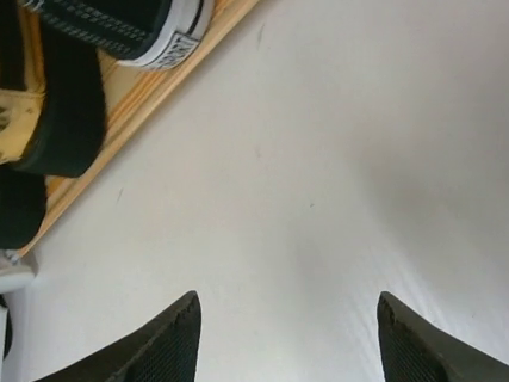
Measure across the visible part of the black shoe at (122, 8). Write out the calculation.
Real size ≈ 7.7 cm
Opposite edges: (30, 8), (212, 8)
Size in pixels = 212 − 30 = 182 px
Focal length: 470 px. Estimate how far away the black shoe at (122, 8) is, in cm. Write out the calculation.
Distance = focal length × real size / size in pixels = 470 × 7.7 / 182 = 19.9 cm
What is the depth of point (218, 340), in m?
0.254
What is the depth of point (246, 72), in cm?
22.9
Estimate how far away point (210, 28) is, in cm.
22.1
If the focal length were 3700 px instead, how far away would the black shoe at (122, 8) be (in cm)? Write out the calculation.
Distance = focal length × real size / size in pixels = 3700 × 7.7 / 182 = 156.5 cm
